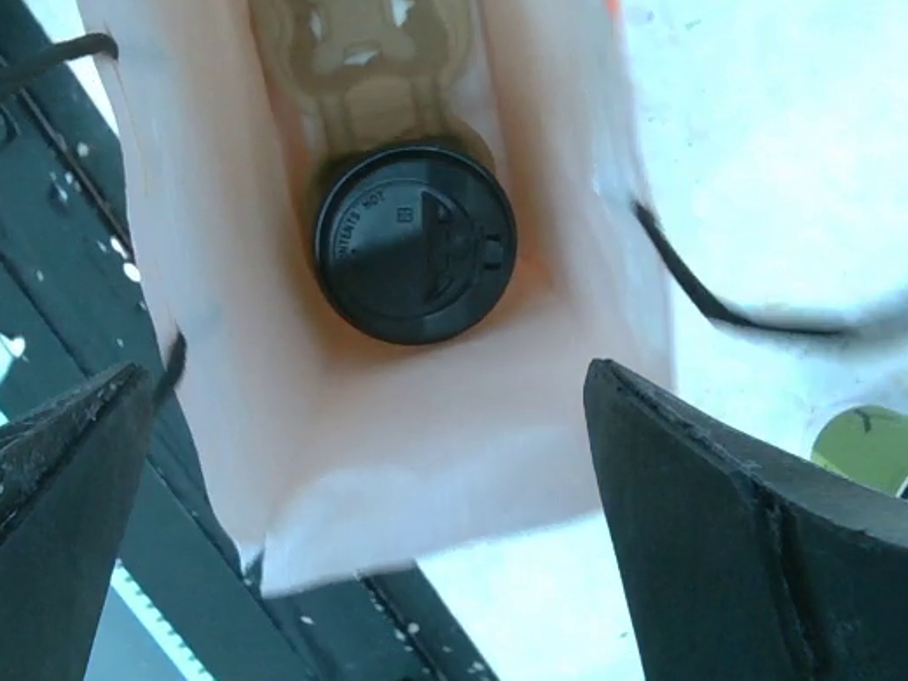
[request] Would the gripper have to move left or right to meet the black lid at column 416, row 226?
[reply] right
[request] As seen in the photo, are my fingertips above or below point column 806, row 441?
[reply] above
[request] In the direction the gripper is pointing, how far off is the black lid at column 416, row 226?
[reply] ~14.0 cm
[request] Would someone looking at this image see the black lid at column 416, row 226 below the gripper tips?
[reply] no
